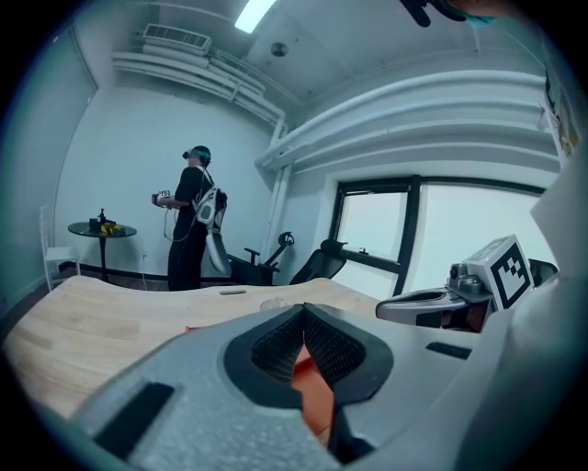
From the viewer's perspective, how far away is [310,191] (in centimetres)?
172.9

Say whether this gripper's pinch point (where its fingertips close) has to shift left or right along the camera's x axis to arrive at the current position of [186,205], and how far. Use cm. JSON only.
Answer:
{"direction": "left", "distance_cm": 89.5}

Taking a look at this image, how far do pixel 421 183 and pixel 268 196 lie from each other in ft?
6.76

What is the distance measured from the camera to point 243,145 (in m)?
1.85

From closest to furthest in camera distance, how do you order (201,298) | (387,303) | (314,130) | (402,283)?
(387,303) → (201,298) → (402,283) → (314,130)

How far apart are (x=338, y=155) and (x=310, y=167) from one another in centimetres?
46.2

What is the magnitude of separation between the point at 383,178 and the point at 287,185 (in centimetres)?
122.7

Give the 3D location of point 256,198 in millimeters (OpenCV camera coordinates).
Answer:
(-641, -593, 2123)

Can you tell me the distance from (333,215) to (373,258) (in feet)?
2.30

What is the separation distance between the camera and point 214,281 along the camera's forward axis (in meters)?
1.80

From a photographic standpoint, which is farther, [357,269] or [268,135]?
[268,135]

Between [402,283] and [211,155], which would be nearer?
[402,283]

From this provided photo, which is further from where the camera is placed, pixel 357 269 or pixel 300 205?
pixel 300 205

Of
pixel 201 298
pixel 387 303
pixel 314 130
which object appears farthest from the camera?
pixel 314 130

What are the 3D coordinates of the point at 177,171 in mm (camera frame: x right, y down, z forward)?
(-1496, -803, 1339)

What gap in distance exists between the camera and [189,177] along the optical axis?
2.956 feet

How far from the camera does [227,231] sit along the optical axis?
188.1cm

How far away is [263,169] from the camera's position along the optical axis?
212.4 cm

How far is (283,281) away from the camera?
6.153 feet

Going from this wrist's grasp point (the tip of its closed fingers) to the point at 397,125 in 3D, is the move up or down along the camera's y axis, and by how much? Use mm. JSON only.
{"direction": "up", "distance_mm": 907}

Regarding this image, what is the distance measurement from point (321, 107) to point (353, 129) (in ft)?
3.89

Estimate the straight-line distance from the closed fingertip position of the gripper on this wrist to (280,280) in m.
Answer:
1.92

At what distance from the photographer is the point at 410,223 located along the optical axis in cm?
101.8

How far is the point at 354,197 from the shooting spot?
1586mm

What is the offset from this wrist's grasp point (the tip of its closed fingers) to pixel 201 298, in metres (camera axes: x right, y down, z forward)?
(-0.356, 0.176, 0.314)

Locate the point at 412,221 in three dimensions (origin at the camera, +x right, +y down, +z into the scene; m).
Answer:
(0.999, -0.125, 1.009)

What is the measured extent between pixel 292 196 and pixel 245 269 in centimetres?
120.7
